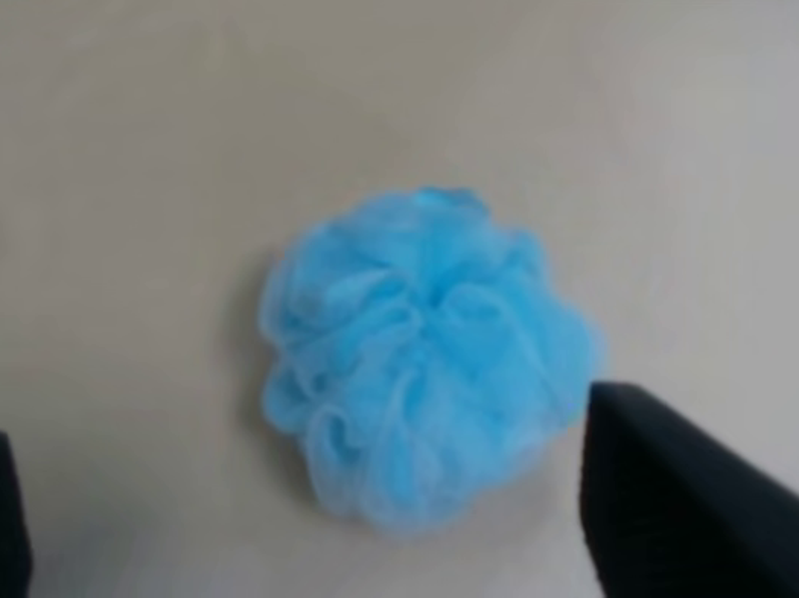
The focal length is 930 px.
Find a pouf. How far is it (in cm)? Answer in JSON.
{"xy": [422, 347], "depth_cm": 34.7}
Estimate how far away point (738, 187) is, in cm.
48.2
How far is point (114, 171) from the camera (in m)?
0.508
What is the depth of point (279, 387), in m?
0.388
